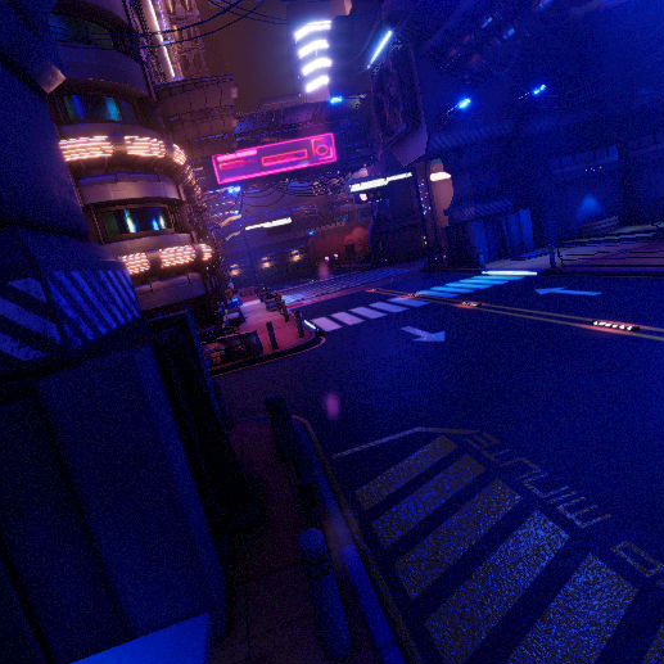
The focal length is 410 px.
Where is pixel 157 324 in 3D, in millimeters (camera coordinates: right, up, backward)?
(-2731, 124, -6386)

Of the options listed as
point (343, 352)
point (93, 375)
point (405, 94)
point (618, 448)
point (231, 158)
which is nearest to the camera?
point (93, 375)

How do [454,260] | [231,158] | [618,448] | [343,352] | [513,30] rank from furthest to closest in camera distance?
[231,158] > [454,260] > [513,30] > [343,352] > [618,448]

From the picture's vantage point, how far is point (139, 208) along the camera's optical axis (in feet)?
59.8

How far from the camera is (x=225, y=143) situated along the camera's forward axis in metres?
31.6

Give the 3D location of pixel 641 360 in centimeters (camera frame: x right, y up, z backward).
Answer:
(585, -53, -784)

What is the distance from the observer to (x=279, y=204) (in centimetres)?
7258

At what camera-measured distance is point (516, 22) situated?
18417 mm

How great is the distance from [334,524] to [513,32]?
2297cm

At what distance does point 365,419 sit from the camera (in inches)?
317

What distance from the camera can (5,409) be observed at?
3.20 metres

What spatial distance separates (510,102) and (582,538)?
2665cm

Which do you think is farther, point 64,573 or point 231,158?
point 231,158

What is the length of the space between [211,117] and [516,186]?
20.3 m

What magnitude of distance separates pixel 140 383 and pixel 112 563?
1.55m

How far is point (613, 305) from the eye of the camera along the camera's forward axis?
461 inches

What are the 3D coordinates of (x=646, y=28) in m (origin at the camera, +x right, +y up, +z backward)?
(19.47, 18.79, -25.52)

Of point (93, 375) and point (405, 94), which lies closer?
point (93, 375)

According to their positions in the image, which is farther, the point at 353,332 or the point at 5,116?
the point at 353,332

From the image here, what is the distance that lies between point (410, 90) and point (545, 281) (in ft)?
45.6

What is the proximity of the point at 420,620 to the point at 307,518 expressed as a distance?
184cm

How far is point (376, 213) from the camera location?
4739cm

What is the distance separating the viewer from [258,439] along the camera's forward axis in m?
7.76
